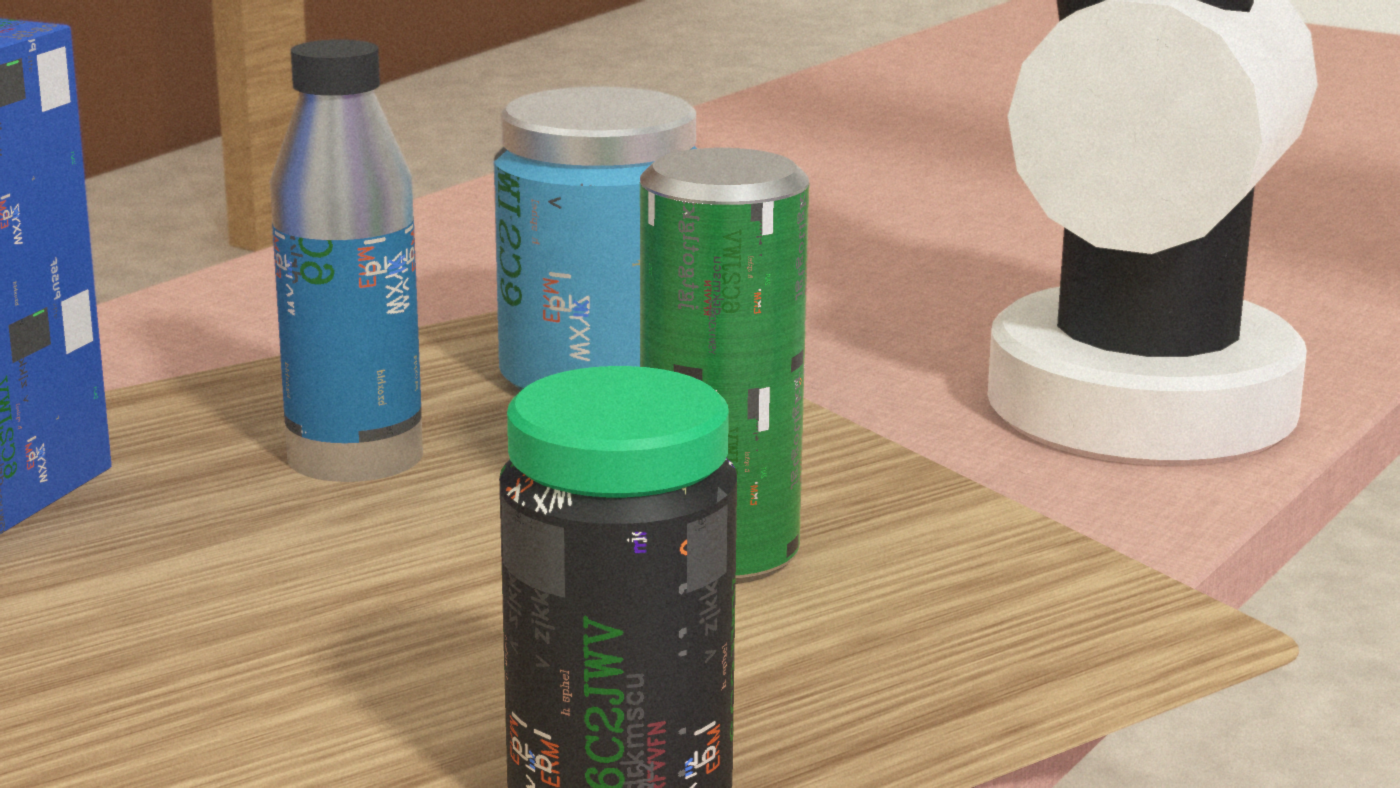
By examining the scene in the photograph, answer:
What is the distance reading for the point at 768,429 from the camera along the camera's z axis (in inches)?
27.60

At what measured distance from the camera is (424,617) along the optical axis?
0.696 metres

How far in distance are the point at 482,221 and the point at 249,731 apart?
0.512 m

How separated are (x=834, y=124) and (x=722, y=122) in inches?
2.58

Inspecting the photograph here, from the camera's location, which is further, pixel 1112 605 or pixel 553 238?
pixel 553 238

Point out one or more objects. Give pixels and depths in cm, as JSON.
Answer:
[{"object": "can", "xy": [735, 320], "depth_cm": 68.4}]

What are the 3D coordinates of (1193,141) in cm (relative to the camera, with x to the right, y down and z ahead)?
(17.3, -8.8, 77.6)

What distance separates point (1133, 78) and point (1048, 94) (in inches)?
1.24

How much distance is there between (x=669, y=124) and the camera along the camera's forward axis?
837mm

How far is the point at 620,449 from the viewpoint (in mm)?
530

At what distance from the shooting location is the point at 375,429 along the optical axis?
79.2cm

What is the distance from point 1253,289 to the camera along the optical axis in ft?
3.329

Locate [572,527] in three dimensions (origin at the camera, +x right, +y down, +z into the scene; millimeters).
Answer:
(-31, 32, 537)

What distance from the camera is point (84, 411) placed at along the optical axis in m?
0.786

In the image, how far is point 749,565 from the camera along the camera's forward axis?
2.346 ft

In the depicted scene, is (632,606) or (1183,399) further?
(1183,399)

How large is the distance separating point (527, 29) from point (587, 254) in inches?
168.91
